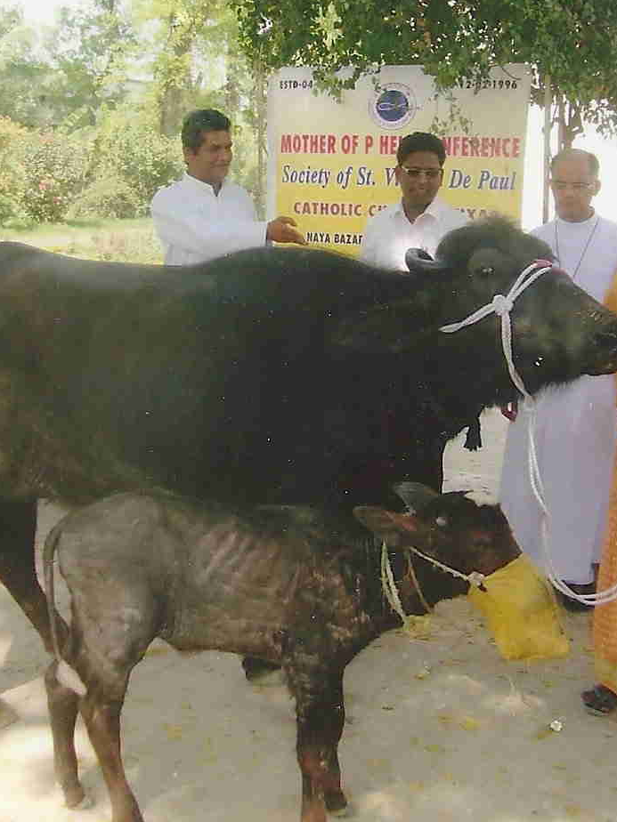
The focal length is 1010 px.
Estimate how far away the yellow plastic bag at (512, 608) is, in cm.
297.5
